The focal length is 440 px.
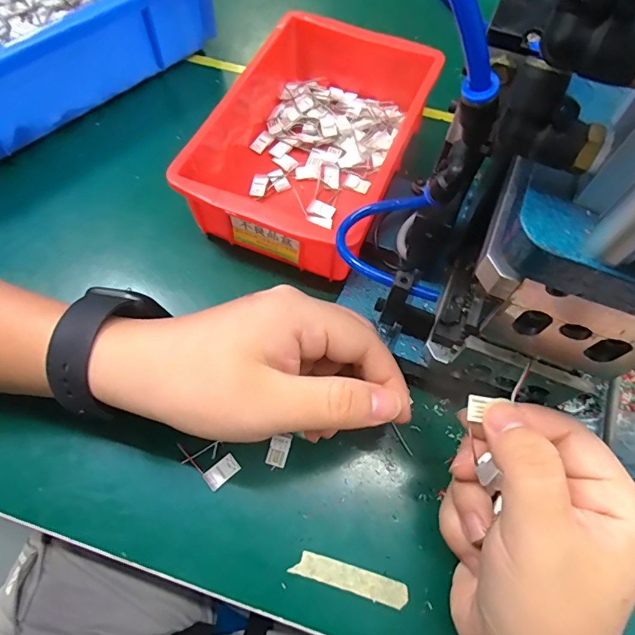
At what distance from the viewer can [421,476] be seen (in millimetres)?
261

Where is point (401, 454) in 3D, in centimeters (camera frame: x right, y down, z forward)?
(5.2, 8.4, 26.7)

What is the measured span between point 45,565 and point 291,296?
1.282 feet

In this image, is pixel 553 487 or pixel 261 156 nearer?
pixel 553 487

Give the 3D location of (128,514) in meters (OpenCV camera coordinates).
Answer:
(-0.110, 0.114, 0.252)

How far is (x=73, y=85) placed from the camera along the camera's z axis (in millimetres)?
344

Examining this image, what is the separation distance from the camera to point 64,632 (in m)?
0.386

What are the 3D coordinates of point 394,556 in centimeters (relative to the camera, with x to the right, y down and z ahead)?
(4.3, 13.4, 24.5)

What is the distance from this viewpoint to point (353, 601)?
0.235 meters

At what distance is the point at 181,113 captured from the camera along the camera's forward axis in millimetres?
385

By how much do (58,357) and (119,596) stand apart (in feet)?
1.082

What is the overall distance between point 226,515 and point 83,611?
0.263 m

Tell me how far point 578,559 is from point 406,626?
4.56 inches

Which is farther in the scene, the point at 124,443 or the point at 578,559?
the point at 124,443

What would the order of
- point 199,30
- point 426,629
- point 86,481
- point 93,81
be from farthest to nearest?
point 199,30, point 93,81, point 86,481, point 426,629

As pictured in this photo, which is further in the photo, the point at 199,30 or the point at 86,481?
the point at 199,30

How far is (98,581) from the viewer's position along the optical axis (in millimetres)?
407

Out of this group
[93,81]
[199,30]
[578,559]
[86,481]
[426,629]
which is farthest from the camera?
[199,30]

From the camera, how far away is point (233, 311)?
199 mm

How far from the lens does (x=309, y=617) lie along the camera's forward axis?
0.761 feet

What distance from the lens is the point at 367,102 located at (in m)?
0.374

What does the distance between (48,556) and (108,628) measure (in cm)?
8.5

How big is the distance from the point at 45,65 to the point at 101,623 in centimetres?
46.7
